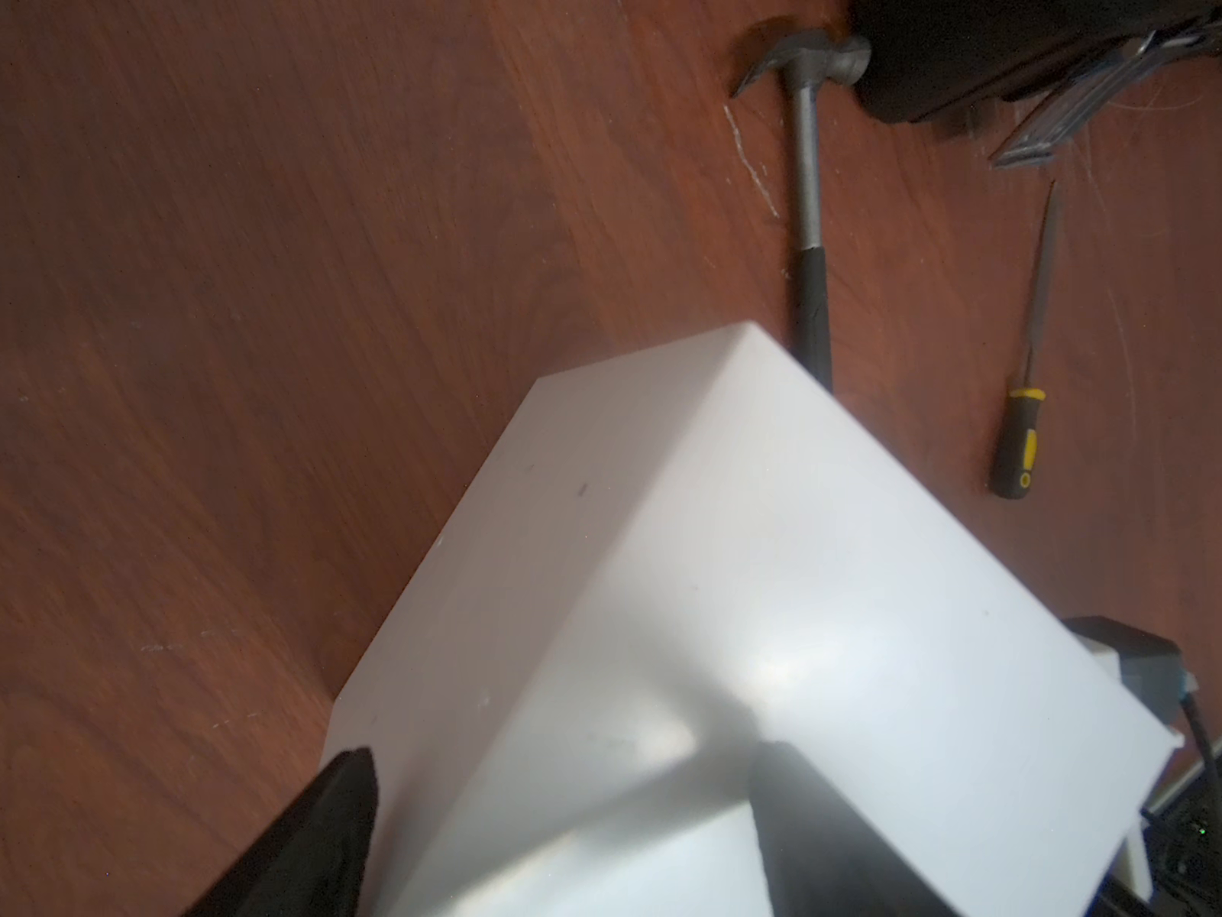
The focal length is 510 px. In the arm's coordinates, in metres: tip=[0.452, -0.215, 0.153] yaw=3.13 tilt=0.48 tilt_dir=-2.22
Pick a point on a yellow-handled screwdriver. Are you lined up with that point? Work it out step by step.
Yellow-handled screwdriver: at (1014, 463)
Spot straight below the gripper: (570, 754)
Gap right in the picture ≈ 0.318 m
Gap up in the picture ≈ 0.032 m
Picture right, in the arm's axes = (cos(yaw), sin(yaw)) = (cos(3.13), sin(3.13)) = (-1.000, 0.012)
Picture up, in the arm's axes = (-sin(yaw), cos(yaw)) = (-0.012, -1.000)
Move = gap right · picture right + gap up · picture up = 0.318 · (-1.000, 0.012) + 0.032 · (-0.012, -1.000) = (-0.318, -0.028) m
Goal = tip + move = (0.452, -0.215) + (-0.318, -0.028) = (0.134, -0.243) m
Length of the move = √((-0.318)² + (-0.028)²) = 0.319 m
Lined up (within 0.02 m)? 0.319 ≥ 0.02, so no
